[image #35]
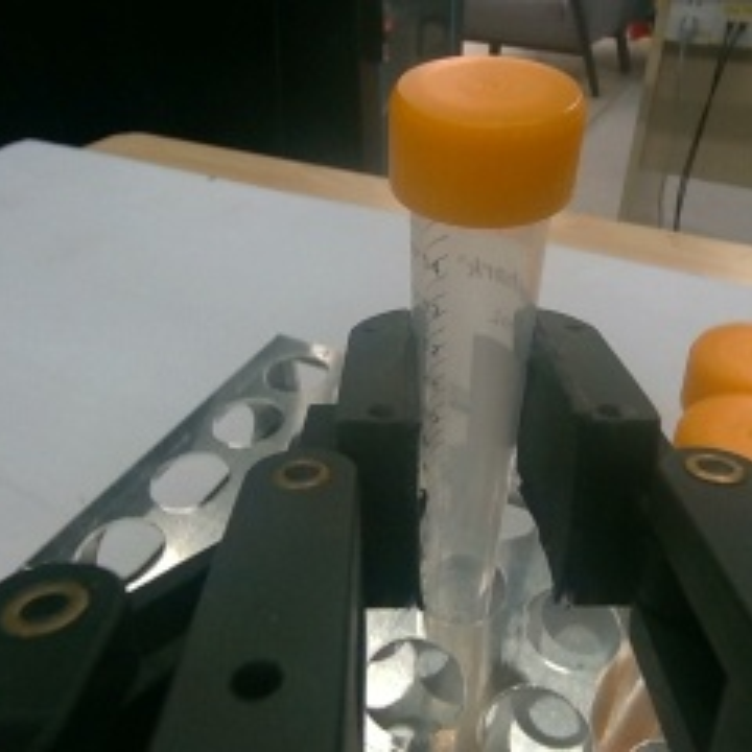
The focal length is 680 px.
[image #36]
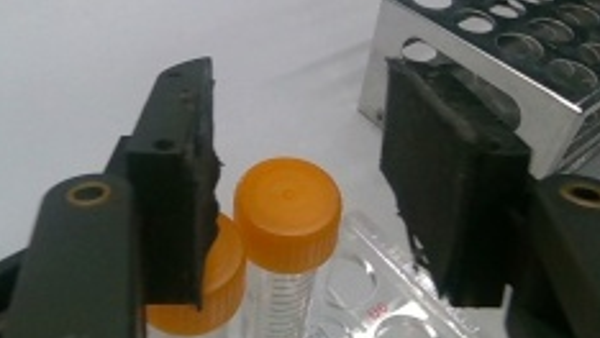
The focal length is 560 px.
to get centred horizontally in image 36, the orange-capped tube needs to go right.
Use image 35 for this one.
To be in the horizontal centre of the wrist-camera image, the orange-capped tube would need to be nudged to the left.
